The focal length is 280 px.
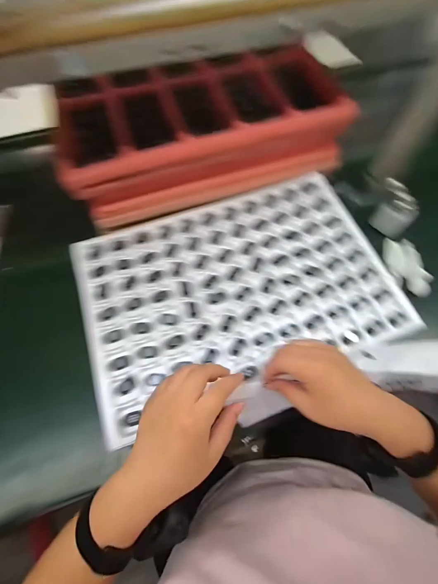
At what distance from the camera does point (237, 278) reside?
501mm

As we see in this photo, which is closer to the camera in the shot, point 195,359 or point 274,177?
point 195,359

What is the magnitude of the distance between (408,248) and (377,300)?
0.151m

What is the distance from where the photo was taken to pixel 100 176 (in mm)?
459

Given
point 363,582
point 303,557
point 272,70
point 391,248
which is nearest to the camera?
point 363,582

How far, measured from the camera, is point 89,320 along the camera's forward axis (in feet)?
1.522

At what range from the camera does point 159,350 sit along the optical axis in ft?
1.464

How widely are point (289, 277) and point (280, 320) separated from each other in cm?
8.2

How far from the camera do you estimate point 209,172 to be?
1.789ft

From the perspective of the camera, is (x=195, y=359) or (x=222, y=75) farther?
(x=222, y=75)

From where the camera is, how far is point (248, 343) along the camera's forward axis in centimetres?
44.9

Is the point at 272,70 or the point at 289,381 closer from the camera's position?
the point at 289,381

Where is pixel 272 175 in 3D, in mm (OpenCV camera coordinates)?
(105, -230, 561)

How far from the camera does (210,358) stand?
438 mm

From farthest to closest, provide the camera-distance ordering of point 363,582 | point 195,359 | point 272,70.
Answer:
point 272,70 > point 195,359 > point 363,582

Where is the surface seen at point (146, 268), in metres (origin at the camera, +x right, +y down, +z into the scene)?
(-0.129, -0.043, 0.510)

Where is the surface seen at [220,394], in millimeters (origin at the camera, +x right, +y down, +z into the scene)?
(1, 99, 276)

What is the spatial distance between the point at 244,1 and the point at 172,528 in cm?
55.1

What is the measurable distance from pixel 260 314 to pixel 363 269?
206mm

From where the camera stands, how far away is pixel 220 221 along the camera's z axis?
554 millimetres

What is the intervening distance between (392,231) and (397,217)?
0.029 meters

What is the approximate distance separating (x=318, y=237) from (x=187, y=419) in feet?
1.372

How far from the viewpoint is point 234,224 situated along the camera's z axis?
0.549 metres
